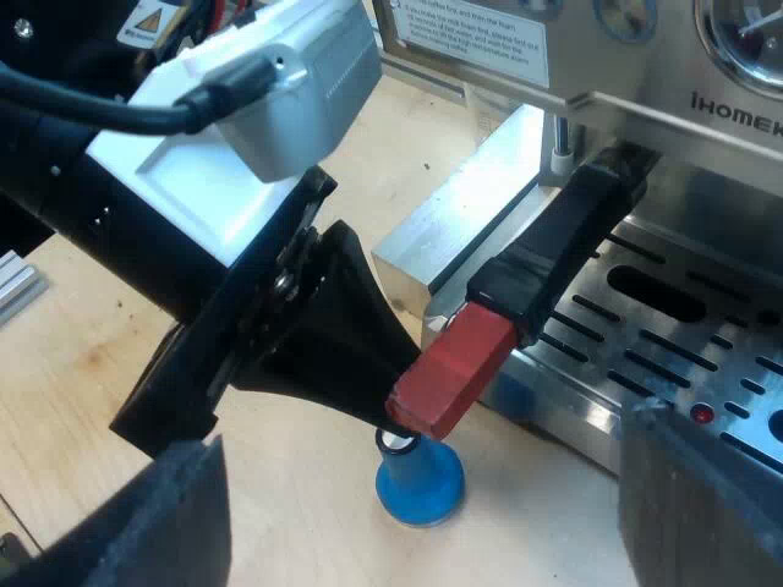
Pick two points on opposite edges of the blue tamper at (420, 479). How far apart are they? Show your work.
Actual size ≈ 5.1 cm
Edges: (376, 478), (465, 481)
Size in pixels = √((465 − 376)² + (481 − 478)²) = 89 px
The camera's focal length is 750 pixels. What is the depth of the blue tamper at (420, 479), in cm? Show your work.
Distance = focal length × actual size ÷ size in pixels = 750 × 5.1 ÷ 89 = 43.0 cm
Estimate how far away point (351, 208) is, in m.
0.583
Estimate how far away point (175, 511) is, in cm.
8.9
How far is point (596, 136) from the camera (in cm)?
42.3
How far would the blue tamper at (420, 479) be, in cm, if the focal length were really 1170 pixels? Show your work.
Distance = focal length × actual size ÷ size in pixels = 1170 × 5.1 ÷ 89 = 67.0 cm
